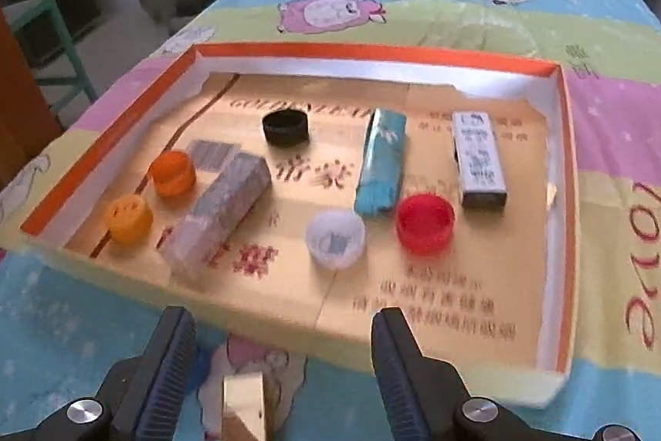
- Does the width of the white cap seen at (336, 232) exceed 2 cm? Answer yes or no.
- Yes.
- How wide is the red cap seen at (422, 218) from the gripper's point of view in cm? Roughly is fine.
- Roughly 3 cm.
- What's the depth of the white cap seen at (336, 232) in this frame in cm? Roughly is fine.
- 24 cm.
